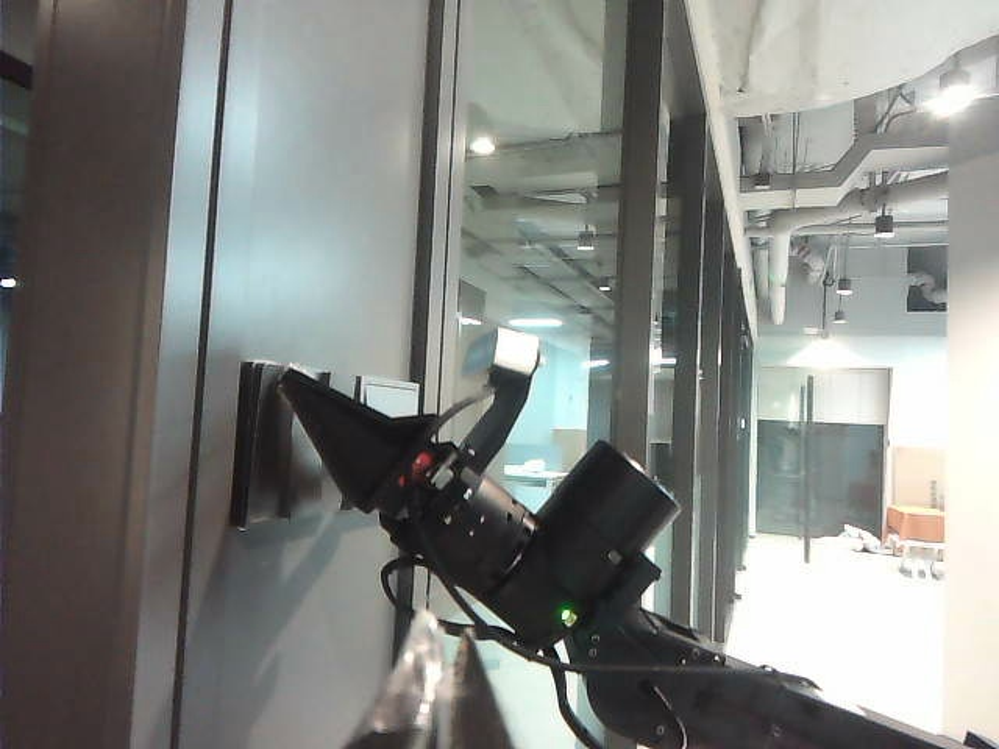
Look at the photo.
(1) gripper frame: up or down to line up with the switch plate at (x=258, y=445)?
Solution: down
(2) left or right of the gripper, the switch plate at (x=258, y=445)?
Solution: left
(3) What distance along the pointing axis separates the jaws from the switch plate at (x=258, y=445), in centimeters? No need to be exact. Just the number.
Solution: 25
